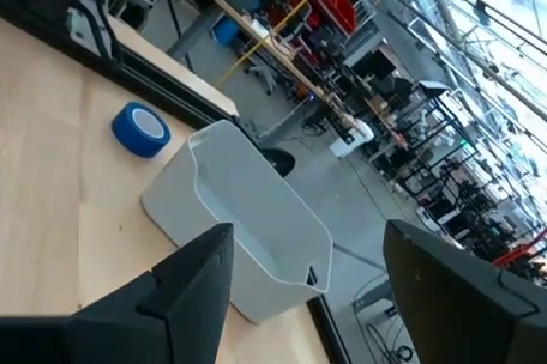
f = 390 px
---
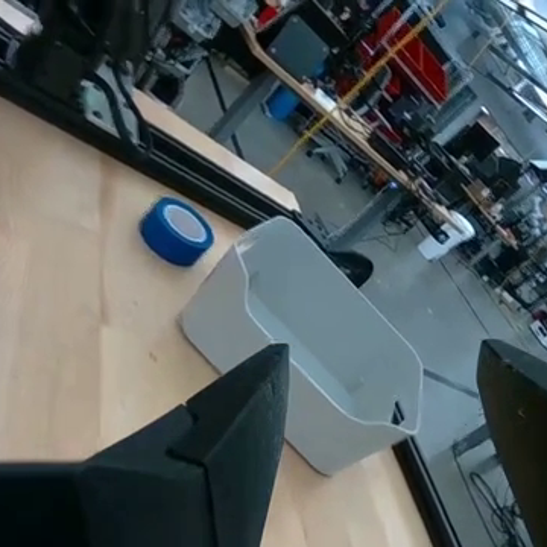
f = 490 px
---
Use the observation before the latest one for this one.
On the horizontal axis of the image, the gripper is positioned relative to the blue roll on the right.
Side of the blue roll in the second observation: left.
